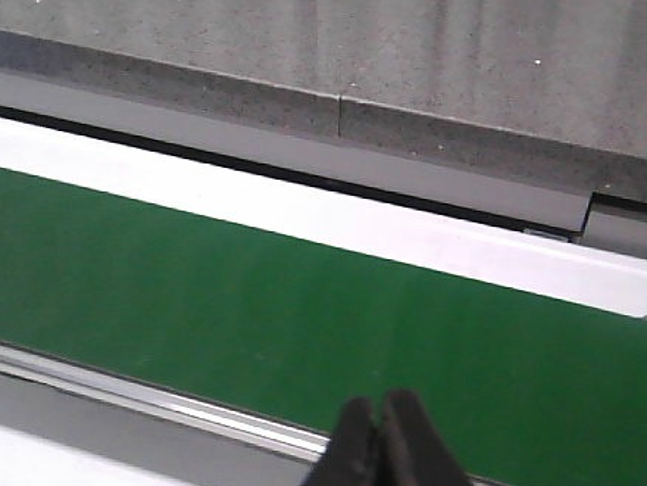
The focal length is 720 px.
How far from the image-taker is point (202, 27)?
28.24 inches

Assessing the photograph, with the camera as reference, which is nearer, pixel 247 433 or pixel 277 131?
pixel 247 433

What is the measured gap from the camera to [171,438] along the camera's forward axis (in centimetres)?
43.6

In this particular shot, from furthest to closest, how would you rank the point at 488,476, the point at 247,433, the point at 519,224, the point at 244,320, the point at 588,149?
the point at 519,224, the point at 588,149, the point at 244,320, the point at 247,433, the point at 488,476

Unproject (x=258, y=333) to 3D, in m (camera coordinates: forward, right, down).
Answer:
(0.407, -0.036, 0.051)

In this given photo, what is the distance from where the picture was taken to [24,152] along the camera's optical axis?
0.689m

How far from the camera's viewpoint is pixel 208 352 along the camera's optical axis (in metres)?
0.394

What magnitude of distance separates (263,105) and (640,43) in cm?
42.2

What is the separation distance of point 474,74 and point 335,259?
0.958 feet

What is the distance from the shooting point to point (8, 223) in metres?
0.483

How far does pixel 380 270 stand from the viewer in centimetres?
45.7

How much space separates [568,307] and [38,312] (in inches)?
12.09

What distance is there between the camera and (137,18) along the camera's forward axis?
72.3 cm

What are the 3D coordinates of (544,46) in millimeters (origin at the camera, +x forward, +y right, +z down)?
(736, 227, -202)

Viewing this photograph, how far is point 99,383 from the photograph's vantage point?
1.284ft

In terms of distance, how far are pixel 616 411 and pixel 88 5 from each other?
0.621 metres

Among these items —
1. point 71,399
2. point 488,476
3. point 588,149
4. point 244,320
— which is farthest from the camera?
point 588,149

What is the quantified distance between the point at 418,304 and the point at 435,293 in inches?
0.61

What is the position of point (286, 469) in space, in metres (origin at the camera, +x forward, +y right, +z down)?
(0.420, -0.021, 0.130)

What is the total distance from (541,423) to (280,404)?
133 mm

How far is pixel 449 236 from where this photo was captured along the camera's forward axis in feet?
2.017

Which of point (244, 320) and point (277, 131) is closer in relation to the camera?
point (244, 320)

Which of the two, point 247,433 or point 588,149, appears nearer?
point 247,433
